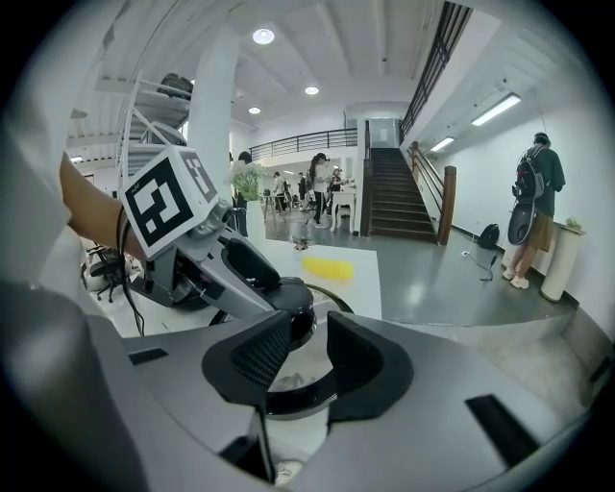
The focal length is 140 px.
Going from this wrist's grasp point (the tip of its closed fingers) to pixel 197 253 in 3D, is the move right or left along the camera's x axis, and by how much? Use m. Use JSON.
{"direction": "left", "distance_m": 0.088}

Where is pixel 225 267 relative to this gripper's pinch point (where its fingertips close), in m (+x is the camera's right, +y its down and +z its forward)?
(-0.074, -0.027, 0.021)

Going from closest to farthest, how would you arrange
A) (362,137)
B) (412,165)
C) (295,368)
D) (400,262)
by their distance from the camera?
(295,368), (400,262), (362,137), (412,165)

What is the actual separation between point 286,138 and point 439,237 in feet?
24.153

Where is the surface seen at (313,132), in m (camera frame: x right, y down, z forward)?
(0.197, -5.152, 5.964)

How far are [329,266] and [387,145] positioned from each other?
7.689m

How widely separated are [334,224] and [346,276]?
8.354ft

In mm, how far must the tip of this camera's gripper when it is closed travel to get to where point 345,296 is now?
245

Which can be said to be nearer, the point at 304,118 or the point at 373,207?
the point at 373,207

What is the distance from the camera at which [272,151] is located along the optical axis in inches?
260.79

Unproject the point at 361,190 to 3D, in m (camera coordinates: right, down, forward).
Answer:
(0.857, -0.821, 2.246)

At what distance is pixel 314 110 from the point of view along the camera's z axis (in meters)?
5.554

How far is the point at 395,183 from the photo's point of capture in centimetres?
330.6

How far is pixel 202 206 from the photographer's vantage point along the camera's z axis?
9.7 cm

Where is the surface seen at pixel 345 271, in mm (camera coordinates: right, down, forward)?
(92, 79, 361)

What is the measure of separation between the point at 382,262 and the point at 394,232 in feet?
3.486

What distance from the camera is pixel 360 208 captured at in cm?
233.3

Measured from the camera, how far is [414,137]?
9.641 ft

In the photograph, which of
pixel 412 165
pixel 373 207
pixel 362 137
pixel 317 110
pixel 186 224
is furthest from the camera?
pixel 317 110

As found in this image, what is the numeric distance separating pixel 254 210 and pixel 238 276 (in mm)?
450

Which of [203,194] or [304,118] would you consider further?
[304,118]

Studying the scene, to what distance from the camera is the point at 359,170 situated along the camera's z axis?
2169mm

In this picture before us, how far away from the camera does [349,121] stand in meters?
5.580

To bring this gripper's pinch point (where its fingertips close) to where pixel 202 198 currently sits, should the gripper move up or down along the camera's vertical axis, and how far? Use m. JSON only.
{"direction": "up", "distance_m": 0.088}

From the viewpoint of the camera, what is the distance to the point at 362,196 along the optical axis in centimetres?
226.9

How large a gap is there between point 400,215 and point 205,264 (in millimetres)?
3118

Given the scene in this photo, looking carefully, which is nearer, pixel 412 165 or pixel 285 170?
pixel 412 165
